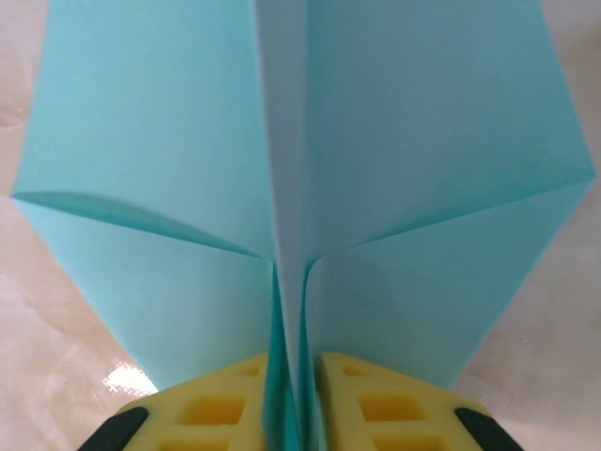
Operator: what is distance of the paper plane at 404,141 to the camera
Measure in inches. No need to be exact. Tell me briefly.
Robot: The distance from the camera to the paper plane at 404,141 is 3 in.
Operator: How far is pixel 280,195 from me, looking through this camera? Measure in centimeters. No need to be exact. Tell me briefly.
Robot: Along the camera's viewing axis, pixel 280,195 is 9 cm out.
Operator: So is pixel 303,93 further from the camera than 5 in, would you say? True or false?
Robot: False
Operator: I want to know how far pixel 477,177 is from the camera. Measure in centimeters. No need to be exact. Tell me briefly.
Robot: The range from the camera to pixel 477,177 is 8 cm.
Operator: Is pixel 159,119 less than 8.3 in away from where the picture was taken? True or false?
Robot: True
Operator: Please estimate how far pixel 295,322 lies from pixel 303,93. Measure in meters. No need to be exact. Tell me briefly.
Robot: Between pixel 295,322 and pixel 303,93, the distance is 0.05 m.
